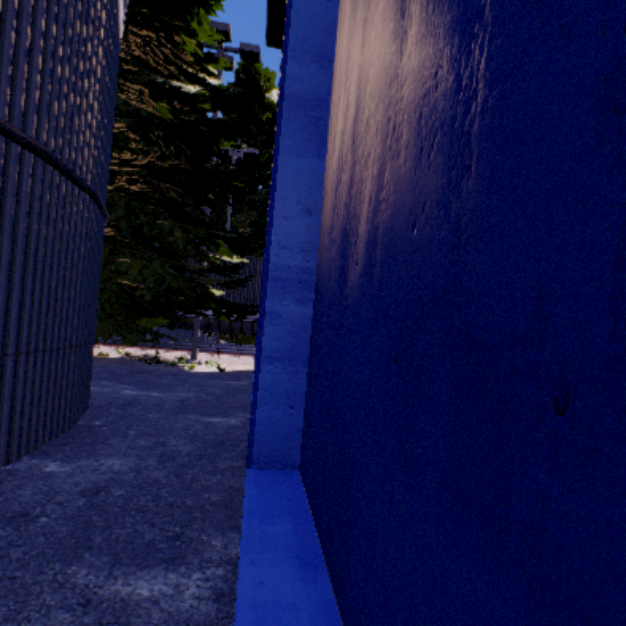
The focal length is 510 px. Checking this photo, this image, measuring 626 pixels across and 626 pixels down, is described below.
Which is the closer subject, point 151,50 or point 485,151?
point 485,151

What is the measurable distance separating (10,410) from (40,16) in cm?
340

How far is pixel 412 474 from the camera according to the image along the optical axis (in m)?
1.55

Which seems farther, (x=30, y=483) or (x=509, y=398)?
(x=30, y=483)

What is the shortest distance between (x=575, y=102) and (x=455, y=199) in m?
0.55

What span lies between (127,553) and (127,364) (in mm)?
11849

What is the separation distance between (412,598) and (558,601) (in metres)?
0.77

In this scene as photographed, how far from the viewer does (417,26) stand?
6.62 feet

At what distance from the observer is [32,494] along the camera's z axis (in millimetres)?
3937

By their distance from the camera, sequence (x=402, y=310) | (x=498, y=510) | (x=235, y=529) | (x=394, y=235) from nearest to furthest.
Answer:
(x=498, y=510) < (x=402, y=310) < (x=394, y=235) < (x=235, y=529)

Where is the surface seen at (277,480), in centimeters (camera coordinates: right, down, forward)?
(-30, 151, 452)

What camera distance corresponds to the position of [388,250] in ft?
7.00

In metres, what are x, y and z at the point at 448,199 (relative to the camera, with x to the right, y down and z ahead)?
(0.40, -0.33, 1.47)

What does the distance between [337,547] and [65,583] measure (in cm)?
141

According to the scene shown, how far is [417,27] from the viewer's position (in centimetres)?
201

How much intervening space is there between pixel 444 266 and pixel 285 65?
419 centimetres

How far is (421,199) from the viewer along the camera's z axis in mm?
1730

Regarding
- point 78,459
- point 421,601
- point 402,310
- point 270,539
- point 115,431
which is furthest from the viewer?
point 115,431

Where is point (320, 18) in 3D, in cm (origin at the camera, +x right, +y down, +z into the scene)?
(9, -281, 499)

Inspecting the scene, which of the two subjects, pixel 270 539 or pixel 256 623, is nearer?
pixel 256 623

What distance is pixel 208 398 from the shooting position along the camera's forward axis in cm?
936

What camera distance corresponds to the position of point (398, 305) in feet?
6.24

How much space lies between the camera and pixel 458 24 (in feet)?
5.03
